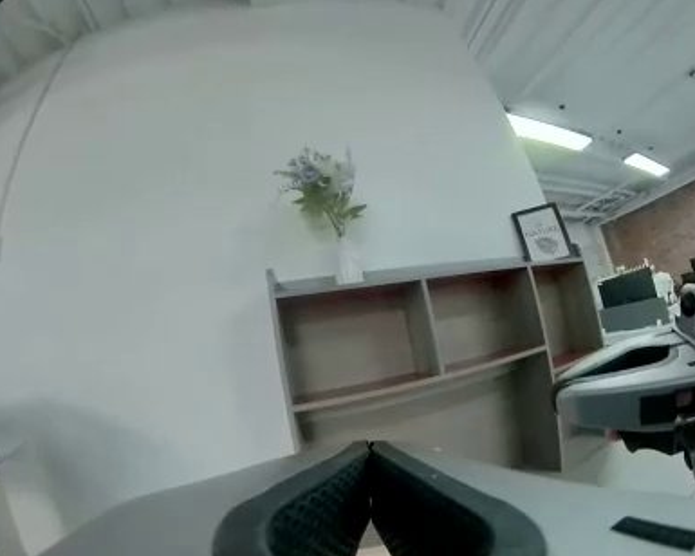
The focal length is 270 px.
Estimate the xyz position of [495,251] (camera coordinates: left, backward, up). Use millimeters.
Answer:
(-460, -785, 91)

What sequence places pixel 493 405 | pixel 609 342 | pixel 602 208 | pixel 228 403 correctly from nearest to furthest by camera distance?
pixel 228 403 < pixel 493 405 < pixel 609 342 < pixel 602 208

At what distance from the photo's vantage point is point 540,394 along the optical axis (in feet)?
1.914

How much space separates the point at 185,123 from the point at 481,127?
3.421 ft

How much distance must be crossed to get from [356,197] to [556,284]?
0.718m

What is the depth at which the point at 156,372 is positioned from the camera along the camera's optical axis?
559 millimetres

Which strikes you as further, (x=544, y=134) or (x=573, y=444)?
(x=544, y=134)

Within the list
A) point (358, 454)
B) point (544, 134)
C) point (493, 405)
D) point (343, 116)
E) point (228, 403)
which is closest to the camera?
point (358, 454)

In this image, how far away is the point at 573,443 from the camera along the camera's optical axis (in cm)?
58.9

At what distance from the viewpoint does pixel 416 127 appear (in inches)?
34.58

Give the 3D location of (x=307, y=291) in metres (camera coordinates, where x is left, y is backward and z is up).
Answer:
(0.078, -0.534, -0.026)

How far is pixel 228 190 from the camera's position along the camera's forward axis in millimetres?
717

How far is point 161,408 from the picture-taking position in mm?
537

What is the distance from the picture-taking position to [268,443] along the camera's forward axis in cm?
55.0

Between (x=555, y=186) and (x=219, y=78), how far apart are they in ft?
13.719

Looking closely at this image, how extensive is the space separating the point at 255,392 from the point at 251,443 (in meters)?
0.120

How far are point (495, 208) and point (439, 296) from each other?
396mm

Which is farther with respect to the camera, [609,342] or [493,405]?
[609,342]

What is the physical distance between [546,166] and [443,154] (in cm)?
329.4

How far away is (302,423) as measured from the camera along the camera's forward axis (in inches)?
22.10

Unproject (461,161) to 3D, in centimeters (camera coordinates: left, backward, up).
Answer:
(-38.1, -86.7, 40.8)

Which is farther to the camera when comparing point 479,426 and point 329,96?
point 329,96

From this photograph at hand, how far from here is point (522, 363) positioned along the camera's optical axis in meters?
0.649
